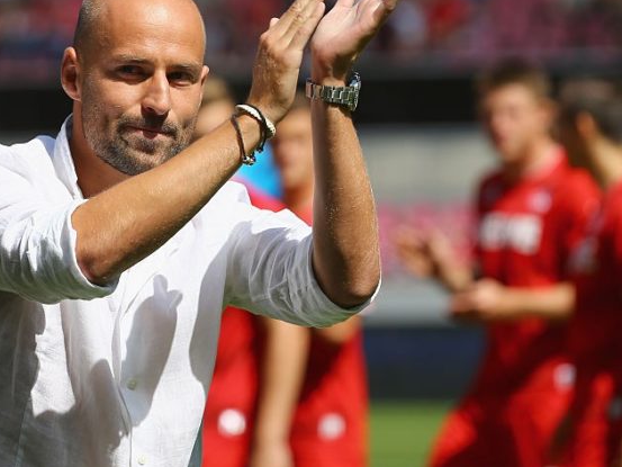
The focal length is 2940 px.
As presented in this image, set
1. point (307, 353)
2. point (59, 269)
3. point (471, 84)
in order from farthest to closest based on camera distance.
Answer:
point (471, 84) → point (307, 353) → point (59, 269)

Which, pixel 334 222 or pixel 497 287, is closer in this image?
pixel 334 222

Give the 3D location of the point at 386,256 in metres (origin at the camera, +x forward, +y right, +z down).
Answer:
(39.83, 1.02, 0.30)

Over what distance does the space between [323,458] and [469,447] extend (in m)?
1.44

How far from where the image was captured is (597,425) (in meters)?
12.0

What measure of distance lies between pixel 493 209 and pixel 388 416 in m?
17.0

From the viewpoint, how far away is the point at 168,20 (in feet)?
19.2

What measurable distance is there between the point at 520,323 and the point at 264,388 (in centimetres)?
235

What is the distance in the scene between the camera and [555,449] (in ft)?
40.9

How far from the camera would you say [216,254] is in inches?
251

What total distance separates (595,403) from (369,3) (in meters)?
6.41

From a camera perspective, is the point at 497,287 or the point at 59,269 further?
the point at 497,287

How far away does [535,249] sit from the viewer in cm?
1349

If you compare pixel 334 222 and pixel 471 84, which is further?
pixel 471 84

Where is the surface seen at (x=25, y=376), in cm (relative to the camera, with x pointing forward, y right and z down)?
(585, -57, 28)

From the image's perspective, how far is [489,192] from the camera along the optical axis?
14071mm

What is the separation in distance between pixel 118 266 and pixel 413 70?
122 feet

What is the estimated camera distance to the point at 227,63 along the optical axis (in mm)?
45780

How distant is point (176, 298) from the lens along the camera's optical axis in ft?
20.3

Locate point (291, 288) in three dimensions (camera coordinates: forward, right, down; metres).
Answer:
(6.11, -0.04, 0.11)

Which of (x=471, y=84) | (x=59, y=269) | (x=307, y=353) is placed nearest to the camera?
(x=59, y=269)

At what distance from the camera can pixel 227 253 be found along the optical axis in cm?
645

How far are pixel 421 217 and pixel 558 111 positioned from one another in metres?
27.0
